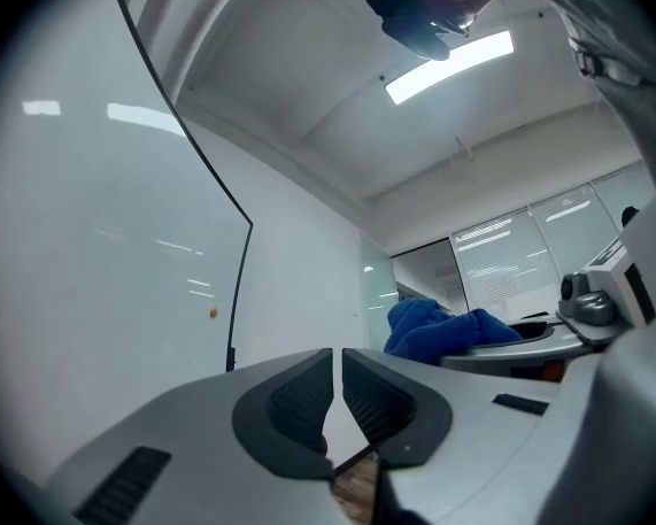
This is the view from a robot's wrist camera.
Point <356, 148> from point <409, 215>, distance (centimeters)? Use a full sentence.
Measured point to point, point <356, 148> and point <409, 215> are 129 cm apart.
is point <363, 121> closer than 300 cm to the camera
Yes
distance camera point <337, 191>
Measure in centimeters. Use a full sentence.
Looking through the camera, point <337, 191> is about 236 cm away.
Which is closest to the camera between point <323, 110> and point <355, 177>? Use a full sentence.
Point <323, 110> and point <355, 177> differ in depth, and the closer of them is point <323, 110>.
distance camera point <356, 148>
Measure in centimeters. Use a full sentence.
The picture puts point <356, 148> at a depth of 209 cm.
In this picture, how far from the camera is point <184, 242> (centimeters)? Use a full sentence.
The estimated depth of point <184, 242> from the camera is 45 cm.
